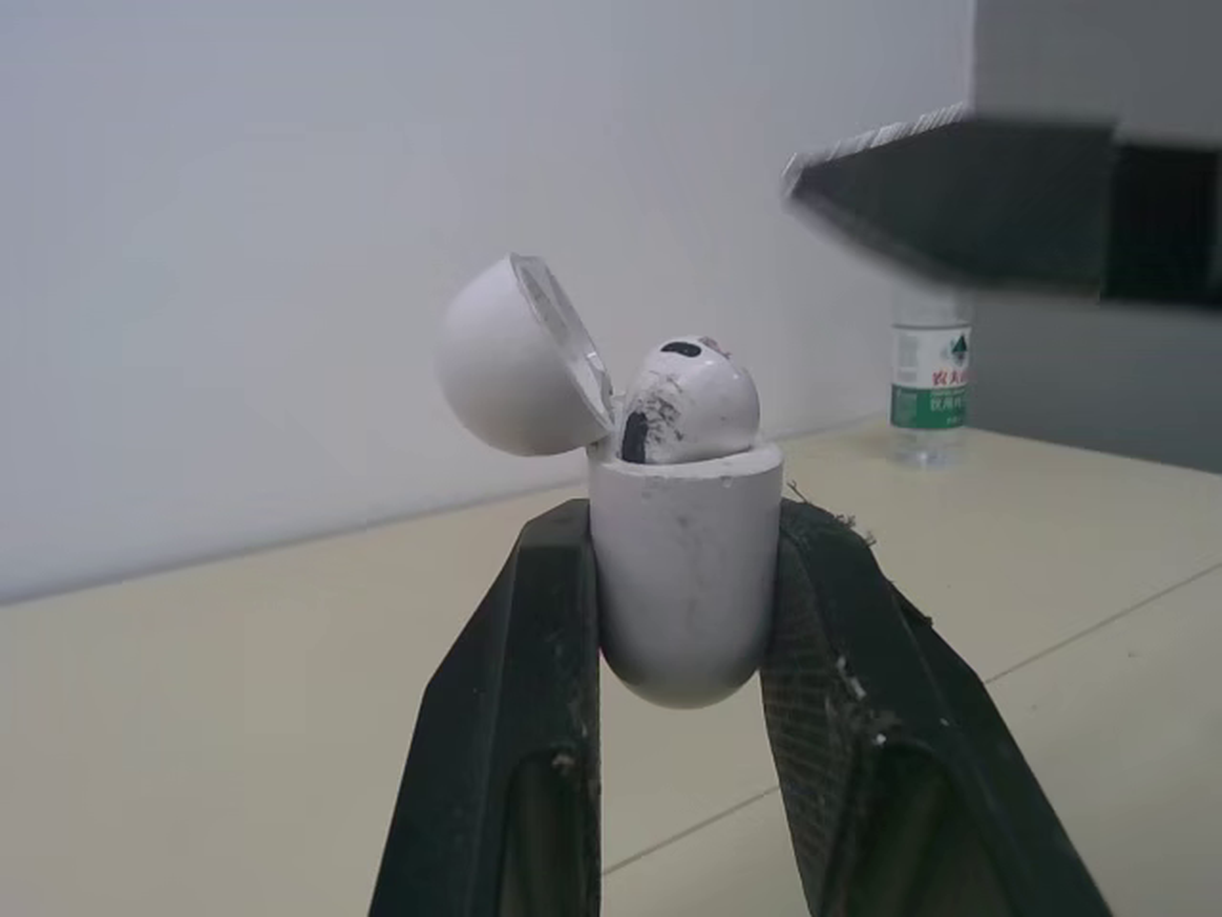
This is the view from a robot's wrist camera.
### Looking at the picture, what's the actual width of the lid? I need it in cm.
1.6 cm

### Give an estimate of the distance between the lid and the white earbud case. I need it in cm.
2.6 cm

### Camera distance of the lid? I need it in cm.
7.2 cm

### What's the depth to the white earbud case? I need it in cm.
7.4 cm

